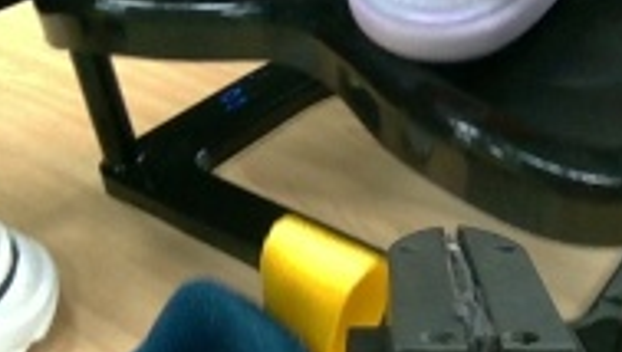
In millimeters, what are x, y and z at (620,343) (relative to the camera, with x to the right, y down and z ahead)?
(88, 47, 191)

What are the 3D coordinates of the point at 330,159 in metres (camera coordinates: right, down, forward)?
(0.011, -0.008, 0.354)

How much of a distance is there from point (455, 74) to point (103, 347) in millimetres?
168

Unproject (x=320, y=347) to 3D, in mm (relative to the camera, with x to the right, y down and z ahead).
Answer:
(2, 31, 127)

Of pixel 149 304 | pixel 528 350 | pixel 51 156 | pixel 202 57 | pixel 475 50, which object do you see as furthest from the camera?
pixel 51 156

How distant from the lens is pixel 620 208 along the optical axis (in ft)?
0.50

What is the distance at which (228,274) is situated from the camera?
29.4 cm

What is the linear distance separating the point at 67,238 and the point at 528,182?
0.753ft

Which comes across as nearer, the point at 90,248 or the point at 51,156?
the point at 90,248

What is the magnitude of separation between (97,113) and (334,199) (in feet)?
0.36

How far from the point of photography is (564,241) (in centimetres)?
16.2

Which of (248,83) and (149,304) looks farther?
(248,83)

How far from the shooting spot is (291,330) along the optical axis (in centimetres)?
13.0

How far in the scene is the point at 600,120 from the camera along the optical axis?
0.547ft

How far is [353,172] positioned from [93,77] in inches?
4.74

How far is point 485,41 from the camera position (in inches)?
6.78

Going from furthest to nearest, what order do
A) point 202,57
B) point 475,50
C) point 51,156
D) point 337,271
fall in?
point 51,156 > point 202,57 > point 475,50 > point 337,271

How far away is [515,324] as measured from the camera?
7.9cm

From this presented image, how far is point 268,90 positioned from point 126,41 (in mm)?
147

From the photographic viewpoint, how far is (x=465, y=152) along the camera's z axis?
167 millimetres

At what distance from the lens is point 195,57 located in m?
0.24

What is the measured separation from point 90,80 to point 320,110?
0.12 meters

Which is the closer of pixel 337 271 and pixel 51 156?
pixel 337 271
